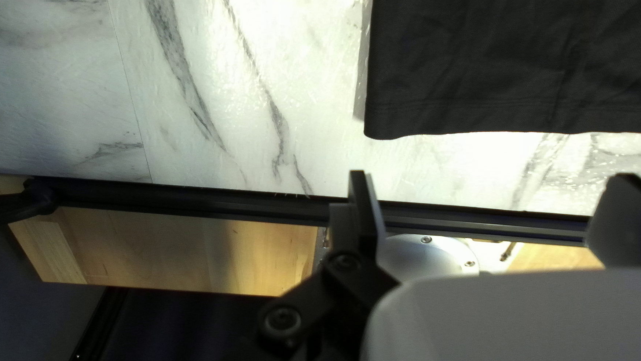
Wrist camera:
I'd like the distance from the camera to point (x=593, y=206). (Unit: inches) Roughly is fine. approx. 13 inches
What's the camera depth reading for point (x=169, y=199)? (Unit: inches) Roughly is fine. approx. 13 inches
Compared with point (x=429, y=109), is point (x=517, y=216) closer to the camera? Answer yes or no. no
How far away does the hem seen at (x=512, y=117) sit from the point where this was shot? (Unit: inches) Roughly is fine. approx. 11 inches
Estimate the distance between the camera and point (x=67, y=115). (Unit: inches) Roughly is fine. approx. 11 inches
Estimate how far from the lens point (x=74, y=172) is. (Unit: inches) Roughly is fine. approx. 12 inches
how far away is point (x=435, y=79) from the camera in this shot
(Unit: inches) Roughly is fine. approx. 10 inches
Distance, the hem seen at (x=512, y=117) to point (x=517, y=216)? (Unit: inches) Roughly is fine. approx. 4 inches
